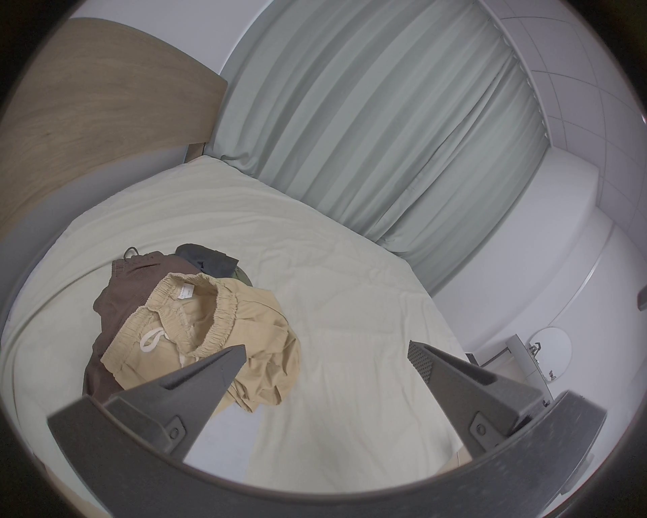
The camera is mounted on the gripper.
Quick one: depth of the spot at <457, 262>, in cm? 177.2 centimetres
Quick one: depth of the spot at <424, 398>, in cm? 43.9 centimetres
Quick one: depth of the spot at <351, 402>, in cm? 33.7 centimetres
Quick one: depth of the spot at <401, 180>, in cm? 122.4 centimetres
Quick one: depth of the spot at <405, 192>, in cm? 124.4 centimetres
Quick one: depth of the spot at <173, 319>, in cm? 19.9 centimetres
